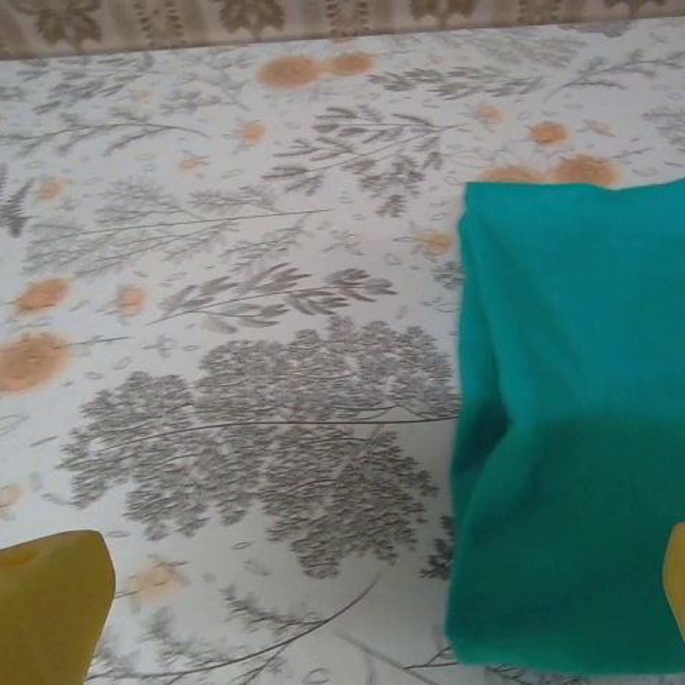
Operator: How far ahead, along the approach direction, is the teal cloth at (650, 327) from the gripper fingers? Reply in plain English.
Robot: About 121 millimetres along the axis.
Operator: Is the target, the teal cloth, left or right of where the fingers are? Reply in plain English.
Robot: My answer: right.
